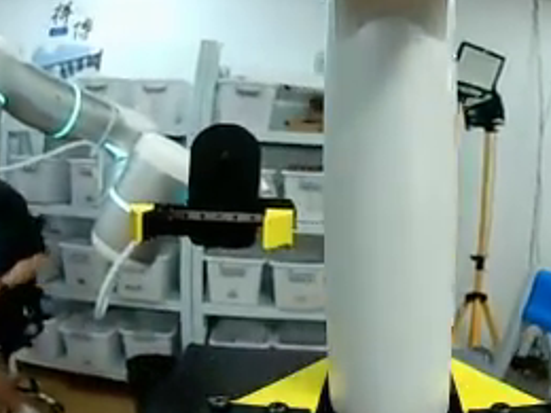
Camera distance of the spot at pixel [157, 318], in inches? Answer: Approx. 91.8in
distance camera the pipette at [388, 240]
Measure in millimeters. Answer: Approx. 73mm
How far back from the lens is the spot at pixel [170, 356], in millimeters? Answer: Approx. 2141mm
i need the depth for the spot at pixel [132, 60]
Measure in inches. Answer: Approx. 104.0in
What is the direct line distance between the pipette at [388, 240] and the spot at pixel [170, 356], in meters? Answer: Approx. 2.270m
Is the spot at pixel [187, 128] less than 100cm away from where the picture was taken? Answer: No
